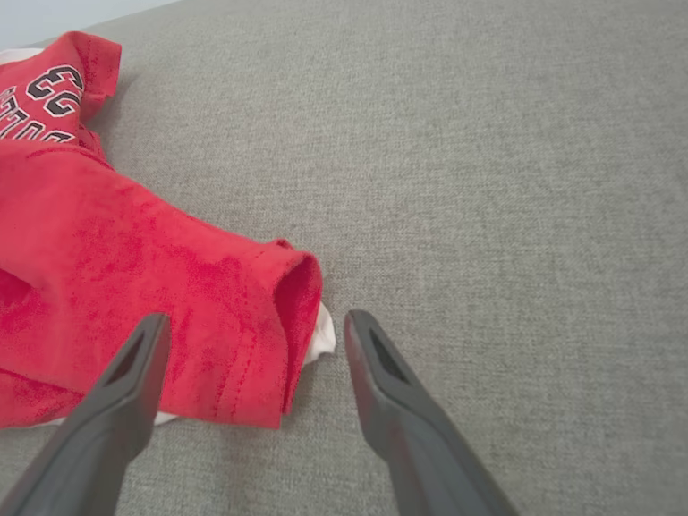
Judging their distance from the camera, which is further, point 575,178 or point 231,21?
point 231,21

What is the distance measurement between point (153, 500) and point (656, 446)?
5.34 inches

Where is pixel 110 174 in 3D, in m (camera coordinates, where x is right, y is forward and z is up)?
(-0.089, 0.161, 0.033)

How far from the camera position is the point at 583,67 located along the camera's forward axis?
19.7 centimetres

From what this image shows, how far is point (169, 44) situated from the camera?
301 mm

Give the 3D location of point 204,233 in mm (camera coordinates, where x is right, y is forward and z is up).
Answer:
(-48, 149, 9)

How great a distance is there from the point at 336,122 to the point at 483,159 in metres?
0.064

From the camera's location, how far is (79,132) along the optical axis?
0.199 metres

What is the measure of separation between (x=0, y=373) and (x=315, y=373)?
4.79 inches

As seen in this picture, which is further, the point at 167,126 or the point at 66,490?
the point at 167,126

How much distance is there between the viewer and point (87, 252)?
145mm

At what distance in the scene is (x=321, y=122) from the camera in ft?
0.668

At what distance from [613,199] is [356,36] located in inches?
6.09

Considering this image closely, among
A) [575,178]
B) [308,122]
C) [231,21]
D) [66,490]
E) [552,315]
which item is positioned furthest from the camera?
[231,21]

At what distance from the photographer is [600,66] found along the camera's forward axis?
19.6 cm

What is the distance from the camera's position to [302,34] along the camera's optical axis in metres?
0.262

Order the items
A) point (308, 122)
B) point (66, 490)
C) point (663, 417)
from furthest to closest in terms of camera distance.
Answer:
point (308, 122) > point (663, 417) > point (66, 490)

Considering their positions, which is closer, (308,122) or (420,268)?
(420,268)

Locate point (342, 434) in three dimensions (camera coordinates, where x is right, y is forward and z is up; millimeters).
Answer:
(0, 123, -51)

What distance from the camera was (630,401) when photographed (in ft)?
0.389

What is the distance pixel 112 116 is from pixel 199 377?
18.9 cm

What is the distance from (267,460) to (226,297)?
0.053m

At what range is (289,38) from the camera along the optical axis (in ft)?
0.861
